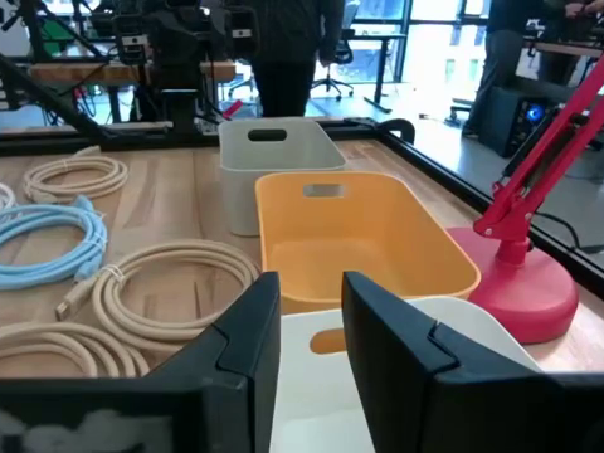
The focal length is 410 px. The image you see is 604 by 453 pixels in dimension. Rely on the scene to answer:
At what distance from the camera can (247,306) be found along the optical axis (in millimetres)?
83

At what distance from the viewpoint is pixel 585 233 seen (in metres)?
2.305

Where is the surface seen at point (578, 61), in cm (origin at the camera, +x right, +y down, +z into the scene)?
(202.8, -121.8, 308.6)

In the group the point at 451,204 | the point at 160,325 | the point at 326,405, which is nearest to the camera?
the point at 326,405

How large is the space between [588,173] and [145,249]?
3.505m

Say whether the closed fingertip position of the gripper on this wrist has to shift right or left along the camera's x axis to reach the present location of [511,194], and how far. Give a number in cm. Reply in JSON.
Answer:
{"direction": "right", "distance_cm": 16.9}

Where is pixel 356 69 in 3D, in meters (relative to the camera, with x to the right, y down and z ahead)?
(0.558, -1.612, 4.235)

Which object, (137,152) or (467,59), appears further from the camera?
(467,59)

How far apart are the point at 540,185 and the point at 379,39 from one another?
410.0cm

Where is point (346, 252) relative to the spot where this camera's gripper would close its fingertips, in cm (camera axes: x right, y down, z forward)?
(4.1, 0.8, 31.7)

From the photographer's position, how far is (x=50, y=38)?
1841 mm

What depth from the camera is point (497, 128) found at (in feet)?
11.054

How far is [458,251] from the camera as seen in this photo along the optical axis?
1.011 feet

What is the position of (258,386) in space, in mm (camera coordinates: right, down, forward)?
(-7, 25, 63)

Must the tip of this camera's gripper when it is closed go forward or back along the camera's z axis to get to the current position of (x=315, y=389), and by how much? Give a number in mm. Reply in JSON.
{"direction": "forward", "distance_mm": 138}

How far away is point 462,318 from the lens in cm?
23.9

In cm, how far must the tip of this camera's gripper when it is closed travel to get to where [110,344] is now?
25.0

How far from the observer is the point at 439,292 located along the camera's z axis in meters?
0.322

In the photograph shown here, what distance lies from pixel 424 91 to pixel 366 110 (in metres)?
0.948

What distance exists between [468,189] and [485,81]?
3.359m

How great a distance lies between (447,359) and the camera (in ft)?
0.215

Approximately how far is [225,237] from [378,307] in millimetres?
378

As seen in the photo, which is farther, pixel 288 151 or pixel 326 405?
pixel 288 151

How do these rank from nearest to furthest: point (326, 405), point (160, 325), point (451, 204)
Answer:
point (326, 405) → point (160, 325) → point (451, 204)

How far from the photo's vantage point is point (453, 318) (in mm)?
241

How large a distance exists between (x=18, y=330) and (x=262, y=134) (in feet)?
1.299

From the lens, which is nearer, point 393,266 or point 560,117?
point 560,117
